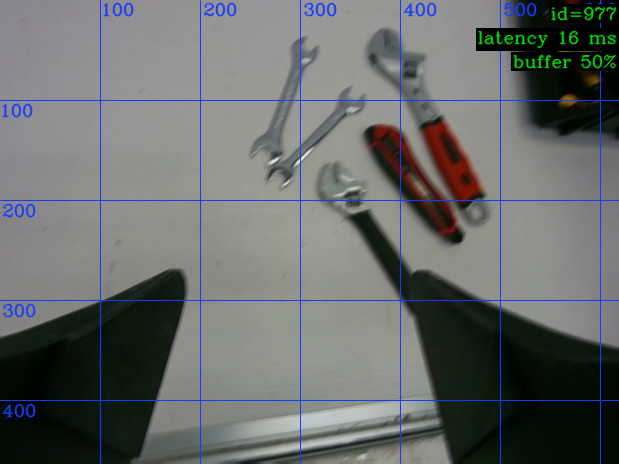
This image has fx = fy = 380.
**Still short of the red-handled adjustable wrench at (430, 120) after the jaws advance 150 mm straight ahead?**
yes

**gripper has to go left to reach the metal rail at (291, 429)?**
yes

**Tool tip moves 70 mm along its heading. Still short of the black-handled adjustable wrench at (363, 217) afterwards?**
yes

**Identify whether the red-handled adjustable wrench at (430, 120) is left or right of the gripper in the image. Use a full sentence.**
The red-handled adjustable wrench at (430, 120) is positioned to the gripper's right.

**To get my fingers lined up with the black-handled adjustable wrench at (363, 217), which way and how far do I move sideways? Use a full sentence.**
Seen from the wrist camera, the black-handled adjustable wrench at (363, 217) is offset from the fingertips by 59 mm right.

